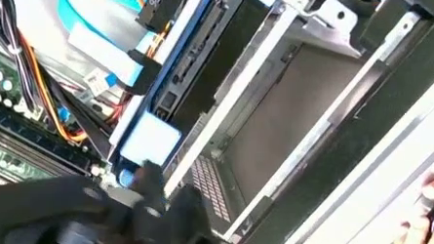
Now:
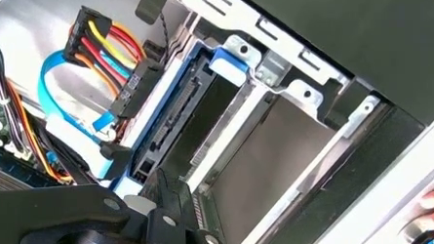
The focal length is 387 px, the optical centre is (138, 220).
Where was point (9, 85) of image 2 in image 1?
[21, 36]
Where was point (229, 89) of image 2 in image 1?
[258, 12]
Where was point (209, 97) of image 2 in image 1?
[235, 22]
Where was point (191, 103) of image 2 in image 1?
[217, 30]
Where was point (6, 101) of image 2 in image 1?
[18, 50]
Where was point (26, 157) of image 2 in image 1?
[37, 117]
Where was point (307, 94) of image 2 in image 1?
[341, 15]
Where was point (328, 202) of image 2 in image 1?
[360, 133]
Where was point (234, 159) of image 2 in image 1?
[249, 121]
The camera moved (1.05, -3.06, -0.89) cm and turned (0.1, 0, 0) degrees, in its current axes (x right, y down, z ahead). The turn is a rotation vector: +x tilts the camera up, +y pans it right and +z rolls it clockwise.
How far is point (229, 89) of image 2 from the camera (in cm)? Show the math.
Same point in image 1: (258, 12)
Lens distortion: small
Without the rotation = (258, 12) rotated by (-0.1, 0, 0) degrees = (258, 13)
Shift in y = 13 − 89 = -76 px
Pixels from centre = 13 − 220 = -207 px
Depth = (focal length × move down − pixels from centre × move ahead) ÷ shift = (387 × (-3.06) − (-207) × (-0.89)) ÷ (-76) = (-1184.22 − 184.23) ÷ (-76) = -1368.45 ÷ (-76) = 18.0 cm
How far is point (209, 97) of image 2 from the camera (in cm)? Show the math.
Same point in image 1: (235, 22)
Lens distortion: small
Without the rotation = (235, 22) rotated by (-0.1, 0, 0) degrees = (235, 23)
Shift in y = 23 − 97 = -74 px
Pixels from centre = 23 − 220 = -197 px
Depth = (focal length × move down − pixels from centre × move ahead) ÷ shift = (387 × (-3.06) − (-197) × (-0.89)) ÷ (-74) = (-1184.22 − 175.33) ÷ (-74) = -1359.55 ÷ (-74) = 18.4 cm
